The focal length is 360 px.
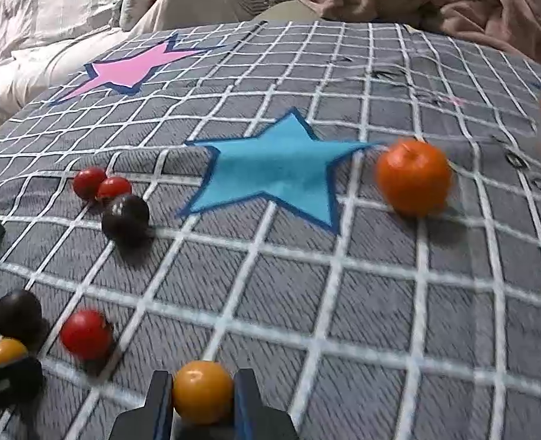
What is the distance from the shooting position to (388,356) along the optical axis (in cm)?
12.4

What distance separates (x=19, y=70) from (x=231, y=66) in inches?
53.87

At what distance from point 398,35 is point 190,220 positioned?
0.399m

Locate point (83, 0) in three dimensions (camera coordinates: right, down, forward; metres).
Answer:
(-0.824, -1.152, 1.390)

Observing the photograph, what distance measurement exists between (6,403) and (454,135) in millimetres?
298

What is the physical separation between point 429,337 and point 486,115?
0.732ft

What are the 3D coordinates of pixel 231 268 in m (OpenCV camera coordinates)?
(-0.017, 0.022, 0.162)

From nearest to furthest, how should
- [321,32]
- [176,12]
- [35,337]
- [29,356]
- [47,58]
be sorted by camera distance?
[29,356] < [35,337] < [321,32] < [176,12] < [47,58]

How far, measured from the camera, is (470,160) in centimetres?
20.7

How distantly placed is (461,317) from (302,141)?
14.4cm

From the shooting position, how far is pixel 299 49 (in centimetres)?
39.0

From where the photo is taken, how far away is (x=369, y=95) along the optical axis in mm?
277

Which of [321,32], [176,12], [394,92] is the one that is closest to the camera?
[394,92]

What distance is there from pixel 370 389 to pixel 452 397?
3.3cm

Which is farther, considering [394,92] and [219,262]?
[394,92]

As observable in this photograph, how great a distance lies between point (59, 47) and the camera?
1150 mm

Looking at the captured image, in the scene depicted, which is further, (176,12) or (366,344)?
(176,12)

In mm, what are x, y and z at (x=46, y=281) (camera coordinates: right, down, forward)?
(-120, 30, 168)

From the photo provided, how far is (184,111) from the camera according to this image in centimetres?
29.0

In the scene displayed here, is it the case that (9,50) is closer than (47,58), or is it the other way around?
(47,58)

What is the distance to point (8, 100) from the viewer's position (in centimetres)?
117.3

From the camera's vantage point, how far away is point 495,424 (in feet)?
0.324

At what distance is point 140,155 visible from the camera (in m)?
0.228
